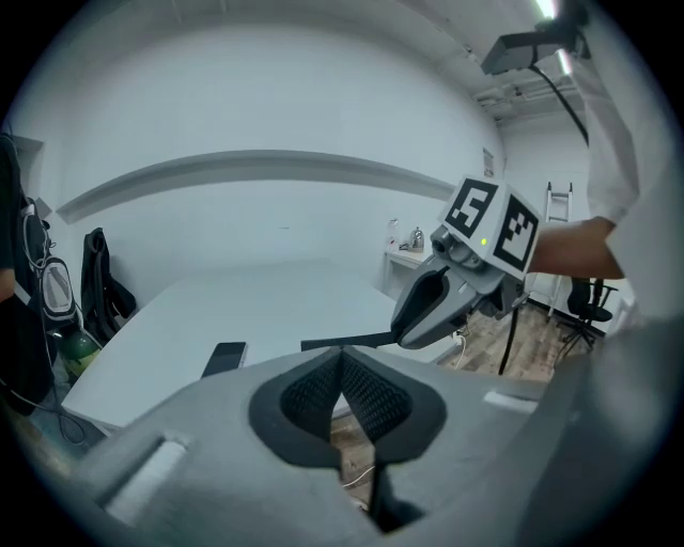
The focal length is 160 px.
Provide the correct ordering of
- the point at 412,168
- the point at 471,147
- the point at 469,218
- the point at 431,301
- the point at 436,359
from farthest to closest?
the point at 471,147 → the point at 412,168 → the point at 436,359 → the point at 431,301 → the point at 469,218

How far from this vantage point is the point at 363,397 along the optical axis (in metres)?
0.08

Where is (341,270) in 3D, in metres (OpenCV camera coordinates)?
(-0.003, -0.011, 0.899)

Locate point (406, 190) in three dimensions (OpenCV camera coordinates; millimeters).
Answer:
(591, -754, 1328)

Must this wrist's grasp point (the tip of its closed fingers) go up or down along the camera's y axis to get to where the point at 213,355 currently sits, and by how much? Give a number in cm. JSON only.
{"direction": "down", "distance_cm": 13.1}

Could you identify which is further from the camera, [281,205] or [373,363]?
[281,205]

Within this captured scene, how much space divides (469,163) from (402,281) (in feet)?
5.31

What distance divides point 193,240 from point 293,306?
97.3 centimetres

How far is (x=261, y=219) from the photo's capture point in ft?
3.30

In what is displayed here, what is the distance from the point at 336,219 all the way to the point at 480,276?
1.16 metres

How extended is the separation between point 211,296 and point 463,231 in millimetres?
793

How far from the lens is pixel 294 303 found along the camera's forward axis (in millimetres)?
543

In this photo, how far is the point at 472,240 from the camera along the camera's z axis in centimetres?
11.3

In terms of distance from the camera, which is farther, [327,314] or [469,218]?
[327,314]

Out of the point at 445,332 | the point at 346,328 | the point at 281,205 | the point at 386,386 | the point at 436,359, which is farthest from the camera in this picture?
the point at 281,205

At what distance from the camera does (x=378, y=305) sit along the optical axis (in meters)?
0.54

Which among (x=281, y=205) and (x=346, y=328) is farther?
(x=281, y=205)

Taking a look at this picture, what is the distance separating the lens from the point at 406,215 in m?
1.40

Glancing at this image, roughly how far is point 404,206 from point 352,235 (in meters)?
0.59

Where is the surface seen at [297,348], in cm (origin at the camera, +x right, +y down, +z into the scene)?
(-10.1, 17.4, 34.2)

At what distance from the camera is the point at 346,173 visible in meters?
1.11

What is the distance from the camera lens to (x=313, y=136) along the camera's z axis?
824 mm

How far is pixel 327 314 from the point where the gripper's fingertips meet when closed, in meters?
0.38

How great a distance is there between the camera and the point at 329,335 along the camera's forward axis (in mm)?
392

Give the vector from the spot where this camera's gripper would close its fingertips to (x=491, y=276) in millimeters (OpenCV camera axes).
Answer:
(120, -51, 0)

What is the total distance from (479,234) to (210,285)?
37.18 inches

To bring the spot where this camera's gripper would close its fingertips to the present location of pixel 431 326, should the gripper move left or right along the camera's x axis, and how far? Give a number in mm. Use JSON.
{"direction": "right", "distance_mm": 84}
